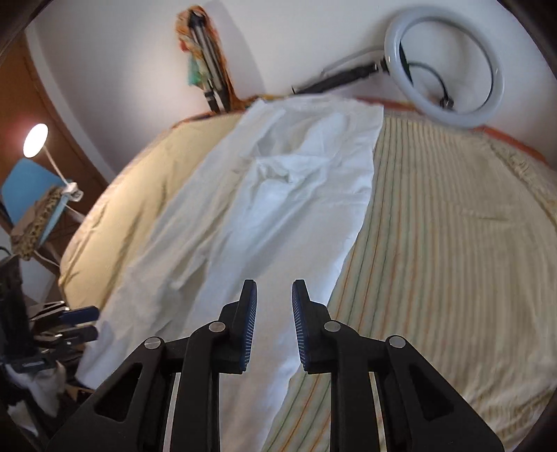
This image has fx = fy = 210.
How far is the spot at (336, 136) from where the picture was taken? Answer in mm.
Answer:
It's roughly 265 millimetres from the lens.
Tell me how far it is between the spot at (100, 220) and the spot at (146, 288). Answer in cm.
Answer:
I'd say 31.5 centimetres.
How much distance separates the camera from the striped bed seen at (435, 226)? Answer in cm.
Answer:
Roughly 16.1 centimetres.
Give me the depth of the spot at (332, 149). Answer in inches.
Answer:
The spot at (332, 149) sits about 9.9 inches away.
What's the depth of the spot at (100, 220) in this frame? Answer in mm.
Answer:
That's 353 millimetres.
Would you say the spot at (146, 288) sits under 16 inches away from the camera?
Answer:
yes
